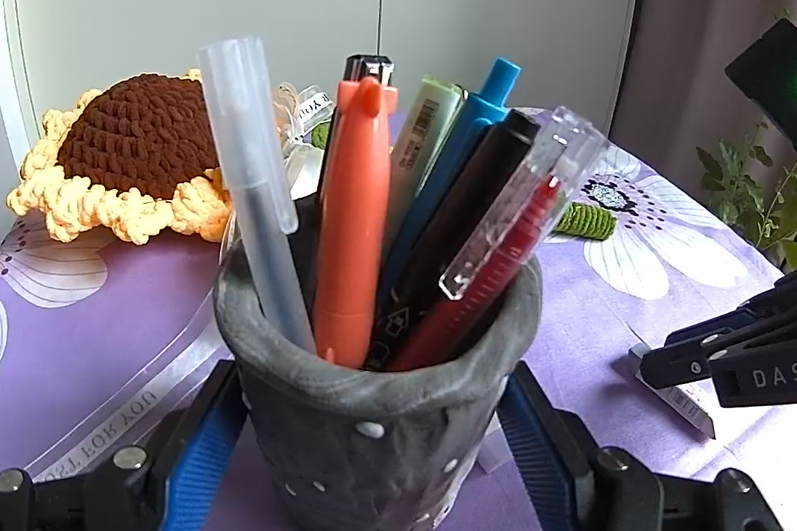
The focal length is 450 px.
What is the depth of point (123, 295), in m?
0.220
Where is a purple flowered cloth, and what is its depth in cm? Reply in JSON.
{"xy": [87, 337], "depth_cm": 19.3}
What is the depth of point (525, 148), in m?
0.082
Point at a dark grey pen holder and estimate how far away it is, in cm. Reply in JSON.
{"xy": [369, 457], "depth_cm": 8.2}
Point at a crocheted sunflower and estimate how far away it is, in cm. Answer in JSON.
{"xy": [127, 162], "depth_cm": 23.2}
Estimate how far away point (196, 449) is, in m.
0.080
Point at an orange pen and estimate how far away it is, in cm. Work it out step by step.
Position in the image: (357, 184)
Edge pixels: (322, 218), (383, 225)
Size in the image = sqrt((383 - 322)^2 + (225 - 218)^2) = 61 px
Real size: about 1.3 cm
Distance = focal length * real size / size in the image = 450 * 1.3 / 61 = 9.6 cm
